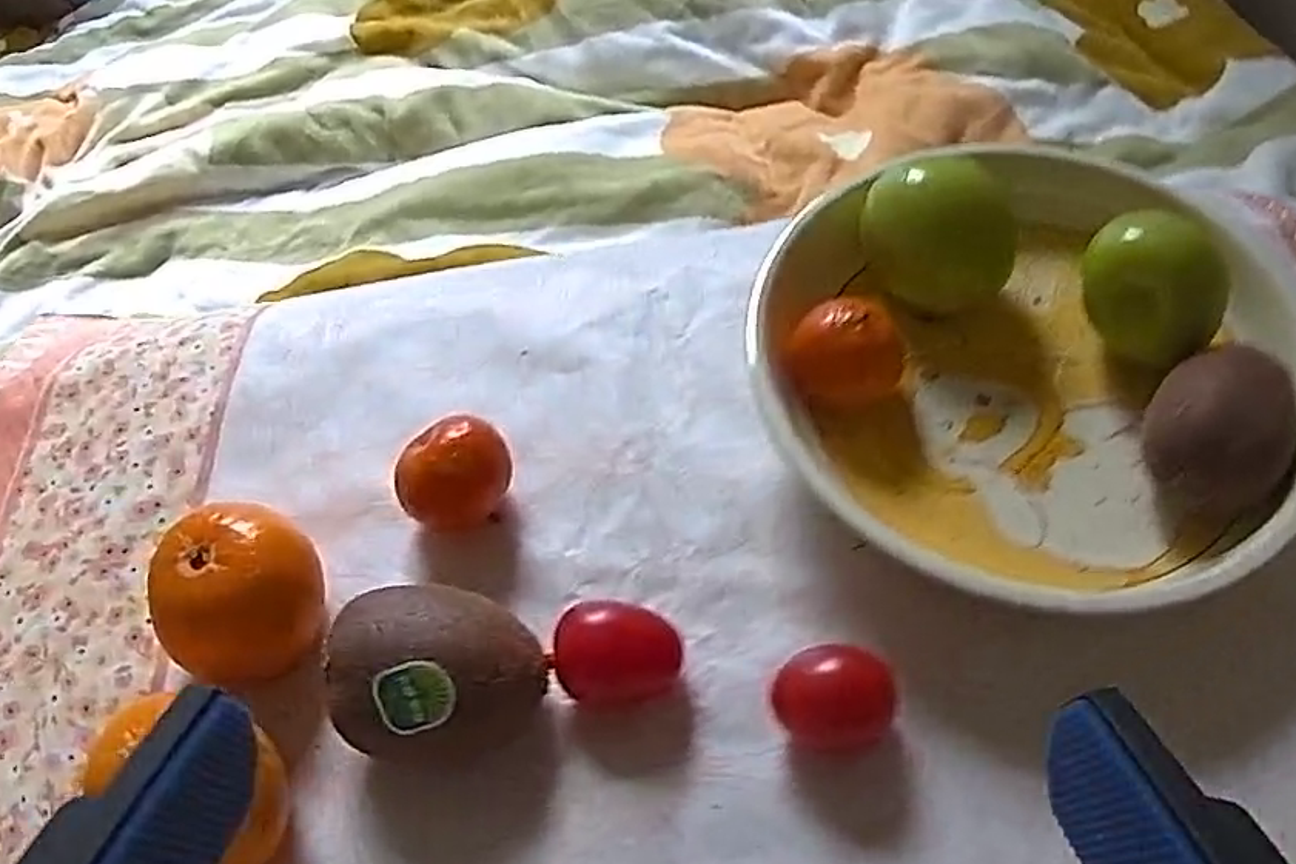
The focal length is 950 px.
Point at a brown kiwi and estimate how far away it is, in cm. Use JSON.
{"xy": [433, 673], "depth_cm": 23.2}
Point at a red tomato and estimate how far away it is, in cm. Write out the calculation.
Position in the image: (614, 653)
Edges: (552, 653), (683, 653)
Span in the image = 683 - 552 = 131 px
True span ≈ 3.5 cm
Distance = focal length * true span / span in the image = 950 * 3.5 / 131 = 25.4 cm
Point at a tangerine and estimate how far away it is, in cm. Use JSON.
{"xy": [238, 584], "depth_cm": 25.4}
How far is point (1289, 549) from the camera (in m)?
0.252
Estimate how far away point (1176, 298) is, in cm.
26.6
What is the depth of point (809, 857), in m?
0.224
